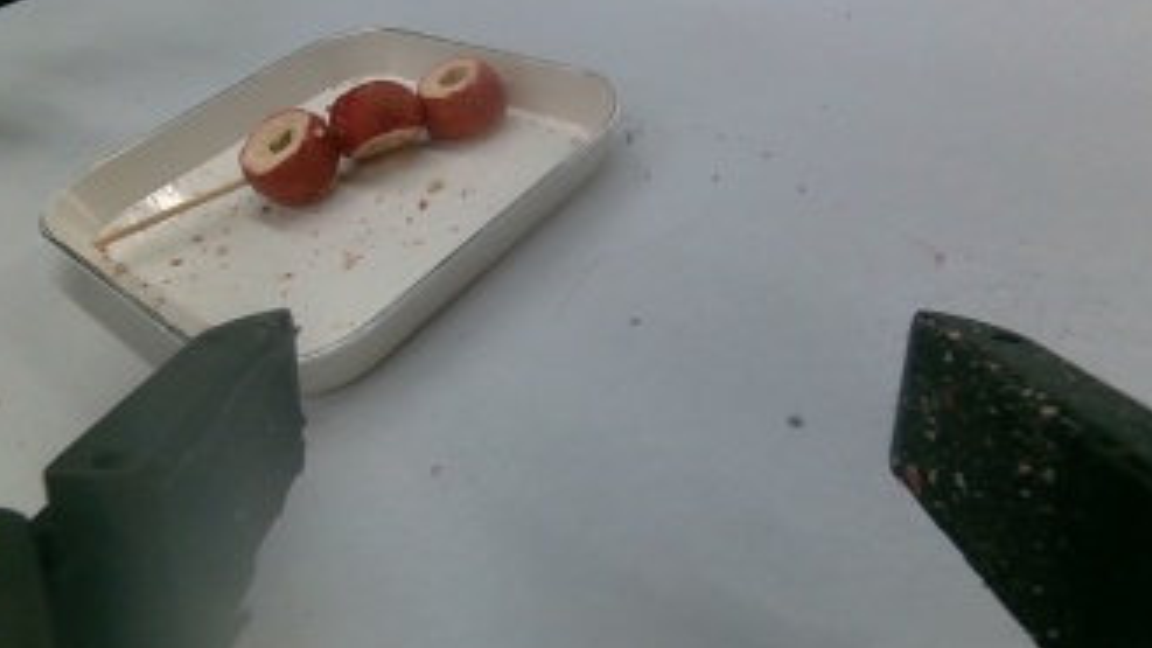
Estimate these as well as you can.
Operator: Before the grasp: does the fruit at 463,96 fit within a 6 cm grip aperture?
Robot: Yes.
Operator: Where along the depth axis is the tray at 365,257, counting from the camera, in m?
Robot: Roughly 0.220 m.
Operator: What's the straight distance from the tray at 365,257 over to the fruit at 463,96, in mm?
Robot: Looks like 66 mm.
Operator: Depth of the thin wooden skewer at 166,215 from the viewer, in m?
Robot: Roughly 0.244 m from the viewpoint.
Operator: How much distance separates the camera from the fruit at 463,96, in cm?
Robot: Around 24.7 cm.
